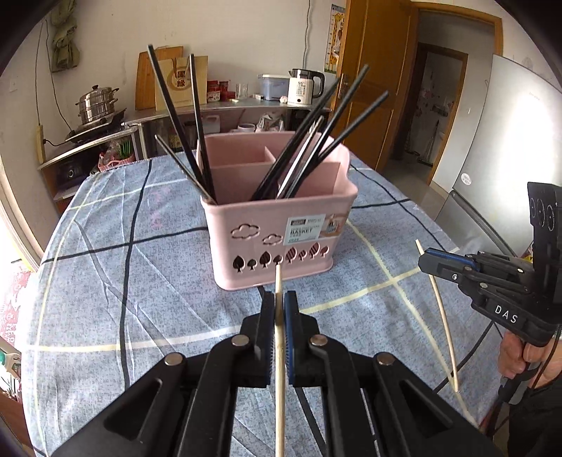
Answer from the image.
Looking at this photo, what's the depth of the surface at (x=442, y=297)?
approximately 23.8 centimeters
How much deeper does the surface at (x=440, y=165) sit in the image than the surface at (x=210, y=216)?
approximately 192.2 centimeters
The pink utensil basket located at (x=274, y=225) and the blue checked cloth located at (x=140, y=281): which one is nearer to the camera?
the pink utensil basket
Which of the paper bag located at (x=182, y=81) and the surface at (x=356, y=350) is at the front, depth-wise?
the surface at (x=356, y=350)
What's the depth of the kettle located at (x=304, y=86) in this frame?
approximately 97.7 centimeters
